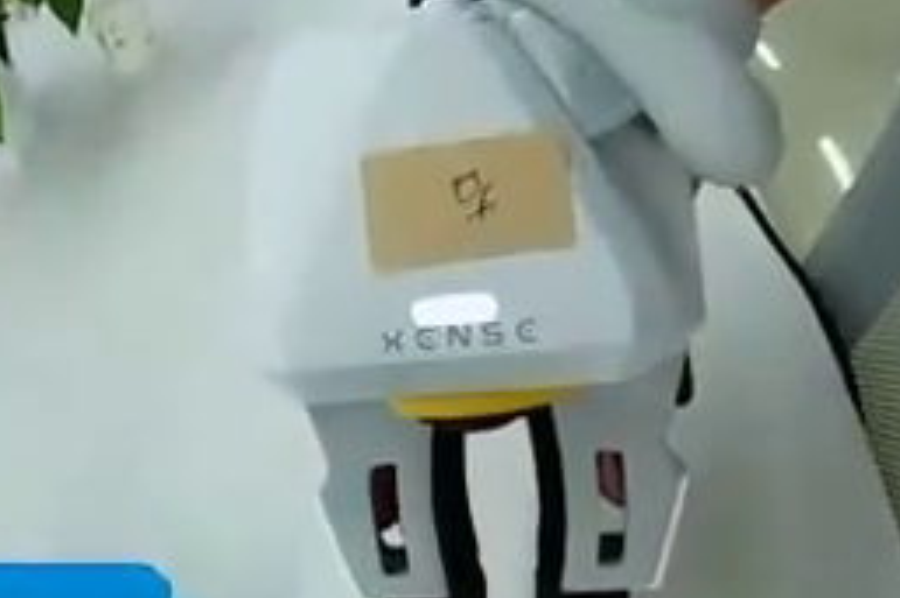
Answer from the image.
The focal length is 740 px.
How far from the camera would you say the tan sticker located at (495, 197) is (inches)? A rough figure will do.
3
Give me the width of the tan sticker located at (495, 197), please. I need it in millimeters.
14
